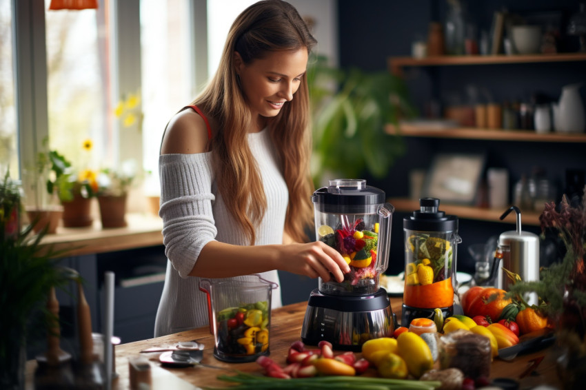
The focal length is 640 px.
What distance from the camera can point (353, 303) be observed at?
1466 mm

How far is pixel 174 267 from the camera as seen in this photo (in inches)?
63.6

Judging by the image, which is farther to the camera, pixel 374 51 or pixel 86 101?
pixel 374 51

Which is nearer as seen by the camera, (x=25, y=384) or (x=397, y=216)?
(x=25, y=384)

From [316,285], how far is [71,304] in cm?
192

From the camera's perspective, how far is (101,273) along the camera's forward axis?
9.57 feet

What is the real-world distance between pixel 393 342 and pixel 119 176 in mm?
2159

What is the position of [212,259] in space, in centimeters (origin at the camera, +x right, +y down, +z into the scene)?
(-19, 15, 154)

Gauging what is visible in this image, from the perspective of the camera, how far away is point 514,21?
362 cm

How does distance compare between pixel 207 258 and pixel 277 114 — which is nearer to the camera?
pixel 207 258

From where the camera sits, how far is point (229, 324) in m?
1.36

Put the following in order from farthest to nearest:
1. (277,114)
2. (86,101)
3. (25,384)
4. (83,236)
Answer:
(86,101), (83,236), (277,114), (25,384)

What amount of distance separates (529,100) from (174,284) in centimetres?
267

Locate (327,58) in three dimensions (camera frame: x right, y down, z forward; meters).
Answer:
(0.23, -0.92, 4.32)

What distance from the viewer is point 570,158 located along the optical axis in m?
3.64

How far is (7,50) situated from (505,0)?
9.03ft

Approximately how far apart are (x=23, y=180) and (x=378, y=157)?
2070 mm

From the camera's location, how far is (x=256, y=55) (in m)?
1.65

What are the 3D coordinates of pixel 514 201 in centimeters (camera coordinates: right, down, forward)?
(132, 4, 383)

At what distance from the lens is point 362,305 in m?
1.47

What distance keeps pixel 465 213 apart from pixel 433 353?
2.58 metres

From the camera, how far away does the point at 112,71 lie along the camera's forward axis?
3.56 metres

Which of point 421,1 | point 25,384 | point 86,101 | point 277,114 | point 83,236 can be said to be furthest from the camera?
point 421,1
